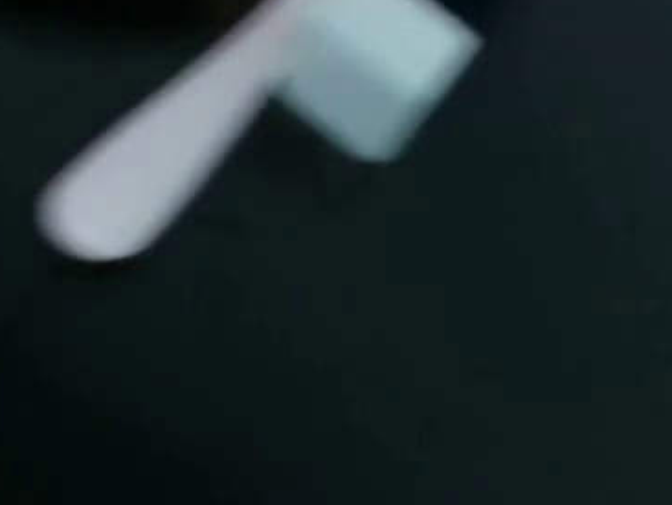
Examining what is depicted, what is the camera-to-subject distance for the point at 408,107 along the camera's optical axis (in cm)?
26.8

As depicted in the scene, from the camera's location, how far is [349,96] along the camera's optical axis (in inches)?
10.79

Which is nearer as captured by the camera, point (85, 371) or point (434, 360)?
point (85, 371)

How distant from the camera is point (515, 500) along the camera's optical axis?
0.833 ft

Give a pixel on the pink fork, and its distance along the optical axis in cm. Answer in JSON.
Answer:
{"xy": [215, 92], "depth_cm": 26.9}

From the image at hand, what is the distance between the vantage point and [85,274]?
0.788ft

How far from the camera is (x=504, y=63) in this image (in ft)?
1.044

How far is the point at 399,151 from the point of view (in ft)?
0.944

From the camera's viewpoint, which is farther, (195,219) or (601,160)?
(601,160)

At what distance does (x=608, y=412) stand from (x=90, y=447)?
0.128m

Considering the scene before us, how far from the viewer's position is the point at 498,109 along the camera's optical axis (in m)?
0.309

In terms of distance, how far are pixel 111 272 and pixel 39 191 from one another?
0.080ft

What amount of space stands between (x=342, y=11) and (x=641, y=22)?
0.414ft

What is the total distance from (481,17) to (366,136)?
0.224ft

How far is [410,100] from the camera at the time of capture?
26.6cm

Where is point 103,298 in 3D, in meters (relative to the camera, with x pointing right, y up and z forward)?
(-0.050, -0.010, 0.239)

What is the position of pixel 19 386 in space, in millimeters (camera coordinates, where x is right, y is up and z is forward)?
(-64, -27, 224)
